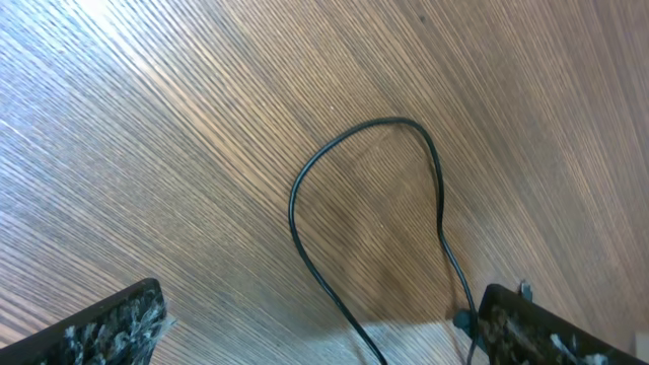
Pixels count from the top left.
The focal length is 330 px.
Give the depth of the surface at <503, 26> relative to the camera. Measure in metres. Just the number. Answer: 0.232
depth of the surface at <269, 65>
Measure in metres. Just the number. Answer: 0.184
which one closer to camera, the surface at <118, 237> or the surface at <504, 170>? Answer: surface at <118, 237>
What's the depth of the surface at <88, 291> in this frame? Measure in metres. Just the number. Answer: 0.176
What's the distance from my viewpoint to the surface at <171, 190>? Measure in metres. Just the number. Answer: 0.180
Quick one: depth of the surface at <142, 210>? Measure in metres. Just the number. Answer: 0.177
